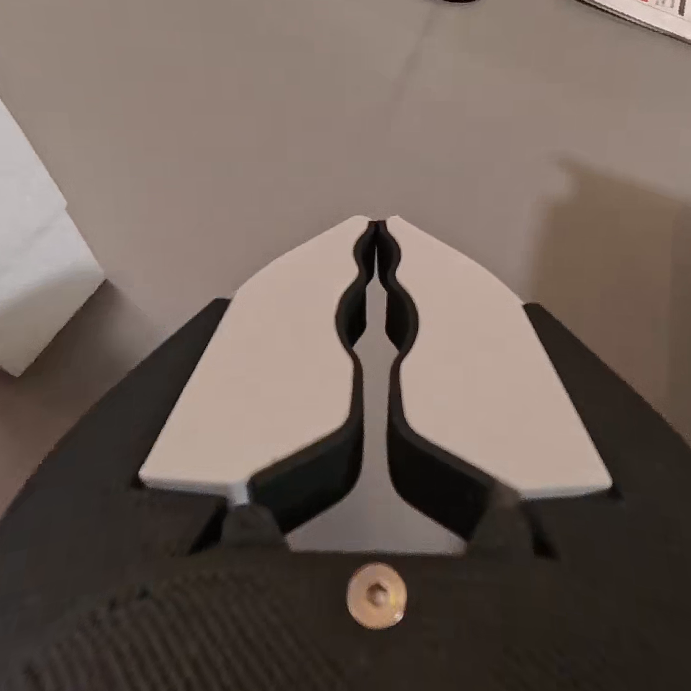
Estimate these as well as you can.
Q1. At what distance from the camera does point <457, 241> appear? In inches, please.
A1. 9.5 in

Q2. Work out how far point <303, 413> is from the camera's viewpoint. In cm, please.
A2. 7.8 cm

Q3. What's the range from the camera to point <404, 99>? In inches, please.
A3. 10.8 in

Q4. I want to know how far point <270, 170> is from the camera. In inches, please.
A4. 9.7 in

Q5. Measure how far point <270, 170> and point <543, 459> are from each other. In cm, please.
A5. 21.5 cm

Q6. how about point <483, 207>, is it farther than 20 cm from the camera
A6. yes

